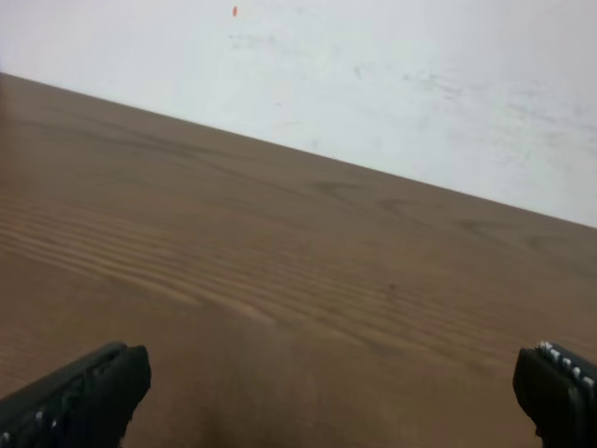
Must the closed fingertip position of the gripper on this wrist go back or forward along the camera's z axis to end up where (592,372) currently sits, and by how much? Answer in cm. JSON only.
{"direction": "back", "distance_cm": 2.4}

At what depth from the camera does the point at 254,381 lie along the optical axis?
0.28 meters

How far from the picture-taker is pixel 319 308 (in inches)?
13.86

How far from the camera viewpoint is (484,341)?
13.78 inches

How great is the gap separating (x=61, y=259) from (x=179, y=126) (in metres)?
0.32

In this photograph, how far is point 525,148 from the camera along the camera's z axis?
56.2 centimetres

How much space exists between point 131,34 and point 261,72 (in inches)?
7.48

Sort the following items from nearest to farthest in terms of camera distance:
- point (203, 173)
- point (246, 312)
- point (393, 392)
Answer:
point (393, 392)
point (246, 312)
point (203, 173)

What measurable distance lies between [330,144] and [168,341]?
0.40 m

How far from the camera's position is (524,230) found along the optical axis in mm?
544

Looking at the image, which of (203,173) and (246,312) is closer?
(246,312)

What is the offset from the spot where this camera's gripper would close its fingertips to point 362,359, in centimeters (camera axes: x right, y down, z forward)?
(4.3, 7.2, 21.8)

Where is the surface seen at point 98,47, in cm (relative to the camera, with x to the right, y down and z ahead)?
(-28.6, -25.4, 60.5)

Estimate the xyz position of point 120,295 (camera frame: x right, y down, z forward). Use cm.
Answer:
(-13.8, 5.6, 32.7)

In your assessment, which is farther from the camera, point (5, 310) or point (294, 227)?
point (294, 227)

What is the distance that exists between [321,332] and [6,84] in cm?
60.8

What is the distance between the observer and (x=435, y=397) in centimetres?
29.3

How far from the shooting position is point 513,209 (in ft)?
1.96

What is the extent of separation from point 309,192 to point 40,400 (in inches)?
18.13

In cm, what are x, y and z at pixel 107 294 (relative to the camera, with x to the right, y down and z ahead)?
(-14.7, 5.4, 32.6)

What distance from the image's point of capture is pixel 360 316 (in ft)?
1.15

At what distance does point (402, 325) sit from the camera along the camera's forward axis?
350 millimetres

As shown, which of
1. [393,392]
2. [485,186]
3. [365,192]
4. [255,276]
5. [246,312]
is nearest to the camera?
[393,392]

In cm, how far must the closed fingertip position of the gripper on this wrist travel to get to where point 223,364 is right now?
21.3

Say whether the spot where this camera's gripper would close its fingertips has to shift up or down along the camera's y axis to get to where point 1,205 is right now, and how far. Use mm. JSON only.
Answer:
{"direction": "up", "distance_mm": 50}

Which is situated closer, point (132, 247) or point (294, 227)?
point (132, 247)

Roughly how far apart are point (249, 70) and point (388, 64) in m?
0.20
